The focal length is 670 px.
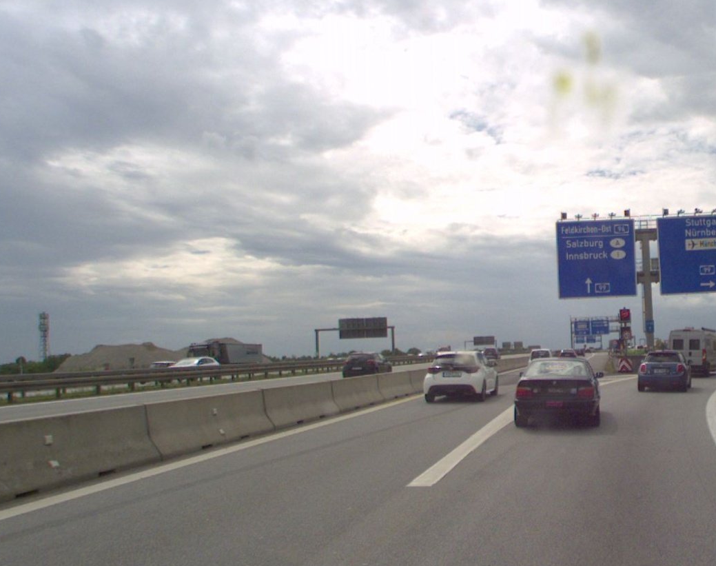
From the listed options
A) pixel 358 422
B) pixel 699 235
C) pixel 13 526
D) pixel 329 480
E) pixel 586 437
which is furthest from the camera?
pixel 699 235

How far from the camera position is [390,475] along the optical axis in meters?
8.46

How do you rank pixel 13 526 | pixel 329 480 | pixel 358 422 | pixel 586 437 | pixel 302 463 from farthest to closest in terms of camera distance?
pixel 358 422 > pixel 586 437 > pixel 302 463 > pixel 329 480 > pixel 13 526

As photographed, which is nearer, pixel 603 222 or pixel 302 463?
pixel 302 463

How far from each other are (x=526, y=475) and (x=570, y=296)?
40999 mm

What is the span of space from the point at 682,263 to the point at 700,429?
37.6 m

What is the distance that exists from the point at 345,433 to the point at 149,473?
4096 mm

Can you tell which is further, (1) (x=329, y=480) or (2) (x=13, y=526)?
(1) (x=329, y=480)

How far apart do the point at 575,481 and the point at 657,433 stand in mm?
4396

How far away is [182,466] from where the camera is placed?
33.7ft

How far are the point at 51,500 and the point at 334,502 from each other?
3.16m

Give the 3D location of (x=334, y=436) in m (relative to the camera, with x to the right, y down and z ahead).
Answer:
(-0.32, 2.76, 12.75)

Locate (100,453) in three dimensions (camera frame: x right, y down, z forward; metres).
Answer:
(-3.09, 2.21, 9.95)

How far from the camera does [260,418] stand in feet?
45.7

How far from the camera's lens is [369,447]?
11063 millimetres

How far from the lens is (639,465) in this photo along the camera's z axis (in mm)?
7736

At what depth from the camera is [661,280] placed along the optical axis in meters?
44.5

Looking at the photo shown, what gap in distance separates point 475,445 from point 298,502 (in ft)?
13.4

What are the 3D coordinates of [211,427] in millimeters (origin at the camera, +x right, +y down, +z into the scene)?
(-2260, 2425, 12407)

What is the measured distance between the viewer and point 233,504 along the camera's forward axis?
7336mm

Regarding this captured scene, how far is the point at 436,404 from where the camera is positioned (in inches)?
749

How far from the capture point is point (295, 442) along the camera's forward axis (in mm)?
12105

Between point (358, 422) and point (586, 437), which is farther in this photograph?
point (358, 422)
